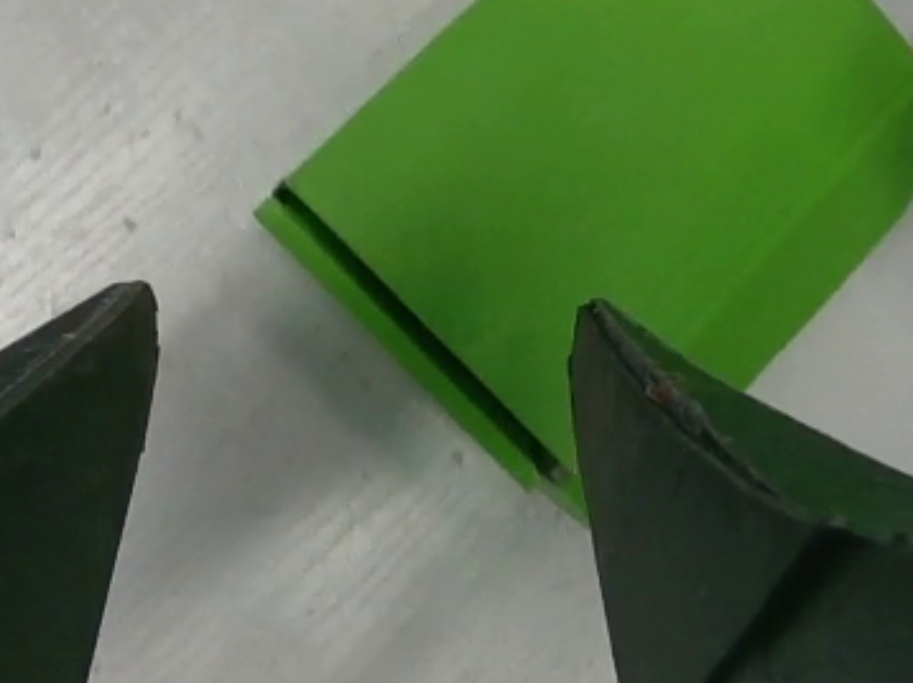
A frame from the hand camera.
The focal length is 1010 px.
What is the depth gap between the gripper fingertips and the green paper box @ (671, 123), along the approach direction only? Answer in a sentence.

That'd be 3 in.

am i left of the green paper box

Yes

